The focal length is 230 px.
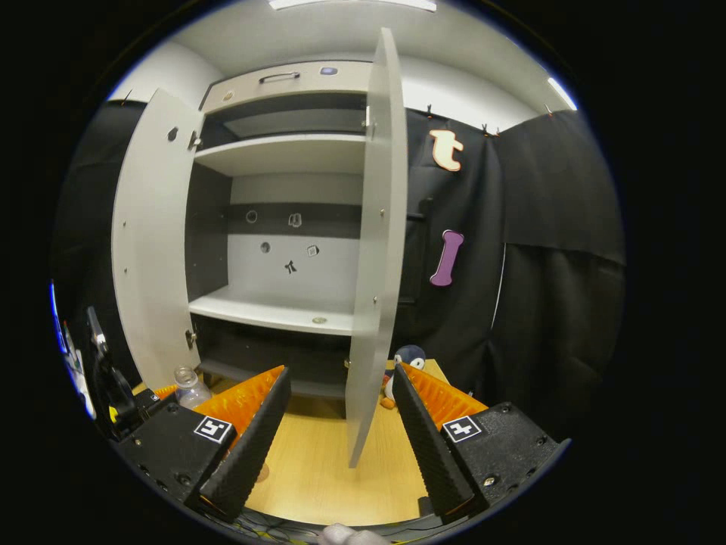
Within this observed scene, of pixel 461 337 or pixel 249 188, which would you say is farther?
pixel 461 337

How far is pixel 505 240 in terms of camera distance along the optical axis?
1009mm

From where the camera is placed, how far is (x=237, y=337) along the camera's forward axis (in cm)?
68.2

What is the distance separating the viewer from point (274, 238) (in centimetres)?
72.5

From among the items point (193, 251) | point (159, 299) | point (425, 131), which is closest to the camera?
point (159, 299)

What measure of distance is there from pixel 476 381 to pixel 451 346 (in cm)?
34.3

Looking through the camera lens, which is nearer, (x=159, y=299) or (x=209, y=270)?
(x=159, y=299)

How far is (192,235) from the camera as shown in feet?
1.708

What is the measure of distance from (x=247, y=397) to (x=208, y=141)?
78.8cm

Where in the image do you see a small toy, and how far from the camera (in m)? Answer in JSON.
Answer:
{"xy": [406, 356], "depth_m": 0.593}

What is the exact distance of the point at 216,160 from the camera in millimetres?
450

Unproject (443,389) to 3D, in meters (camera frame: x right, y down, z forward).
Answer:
(0.047, 0.071, 0.104)

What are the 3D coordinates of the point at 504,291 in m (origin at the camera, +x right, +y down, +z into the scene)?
(0.753, 0.089, 1.023)

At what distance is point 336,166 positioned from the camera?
0.578 metres

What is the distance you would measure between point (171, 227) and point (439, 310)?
113.4 cm

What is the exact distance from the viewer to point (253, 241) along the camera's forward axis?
0.724 metres

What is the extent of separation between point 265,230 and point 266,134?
41.5cm

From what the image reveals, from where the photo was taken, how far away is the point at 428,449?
6.3 cm
